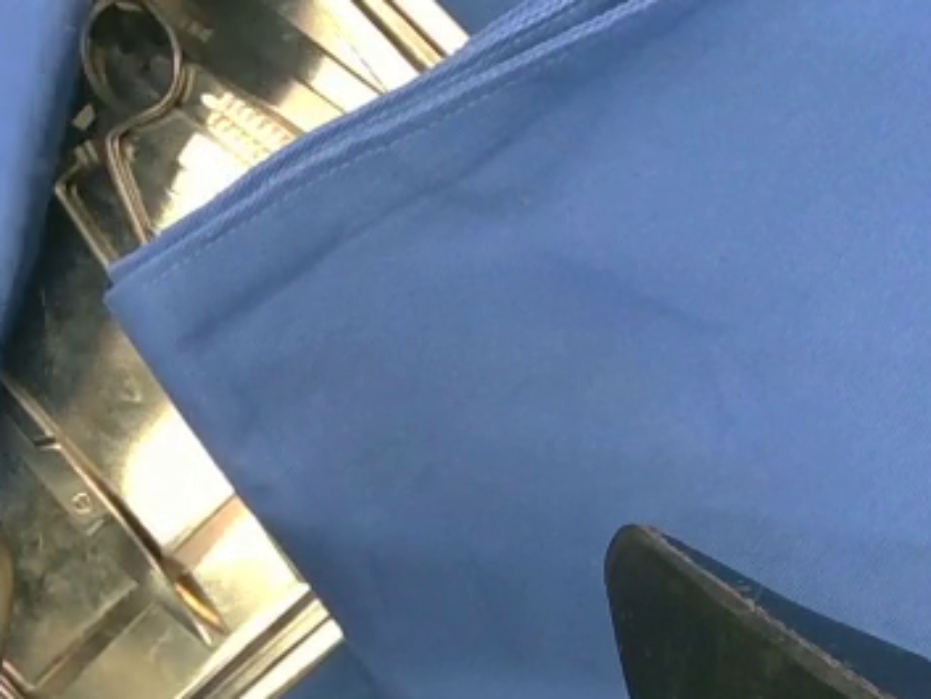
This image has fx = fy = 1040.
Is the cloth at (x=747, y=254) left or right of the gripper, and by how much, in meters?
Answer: 0.072 m to the right.
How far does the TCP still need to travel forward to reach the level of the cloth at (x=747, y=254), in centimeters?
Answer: 5.0 cm.
